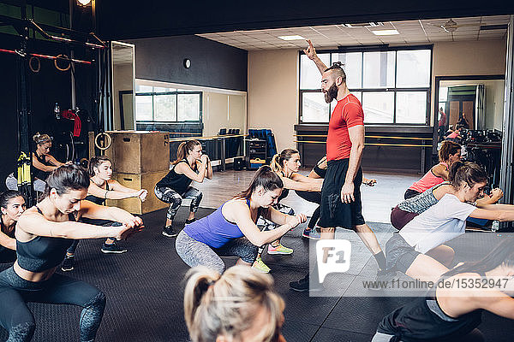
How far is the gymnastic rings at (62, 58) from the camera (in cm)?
586.3
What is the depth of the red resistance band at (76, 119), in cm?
629.7
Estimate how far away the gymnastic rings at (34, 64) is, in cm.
579.3
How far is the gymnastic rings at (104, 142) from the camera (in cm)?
636.3
